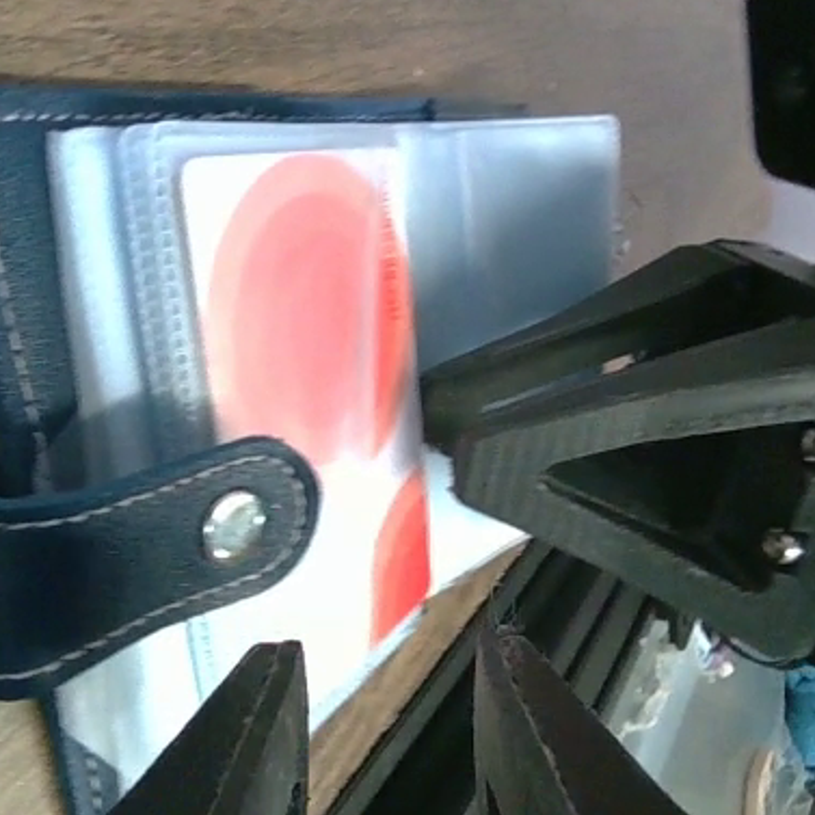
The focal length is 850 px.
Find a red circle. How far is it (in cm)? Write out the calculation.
Pixel: (405, 537)
Edges: (399, 624), (404, 486)
Apparent span = √((404 − 399)² + (624 − 486)²) = 138 px
True span ≈ 2.7 cm
Distance = focal length × true span ÷ apparent span = 850 × 2.7 ÷ 138 = 16.6 cm
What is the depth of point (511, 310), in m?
0.19
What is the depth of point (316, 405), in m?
0.13
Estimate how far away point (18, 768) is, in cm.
10.3
